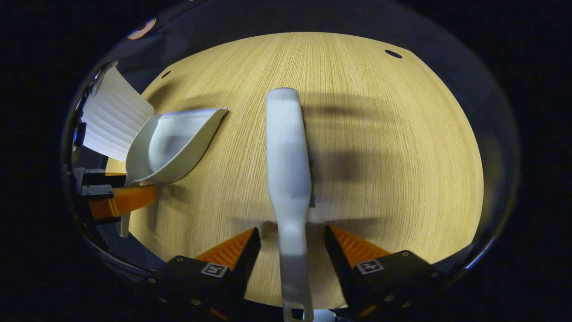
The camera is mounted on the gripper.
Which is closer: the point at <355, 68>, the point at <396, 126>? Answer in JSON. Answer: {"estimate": "point at <396, 126>"}
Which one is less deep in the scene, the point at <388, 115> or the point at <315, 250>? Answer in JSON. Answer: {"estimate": "point at <315, 250>"}
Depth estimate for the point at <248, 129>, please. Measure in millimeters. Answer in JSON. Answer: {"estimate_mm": 183}
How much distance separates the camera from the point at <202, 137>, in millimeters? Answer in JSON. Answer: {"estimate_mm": 171}
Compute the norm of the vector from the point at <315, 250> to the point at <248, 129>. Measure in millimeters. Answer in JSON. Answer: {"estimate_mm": 177}
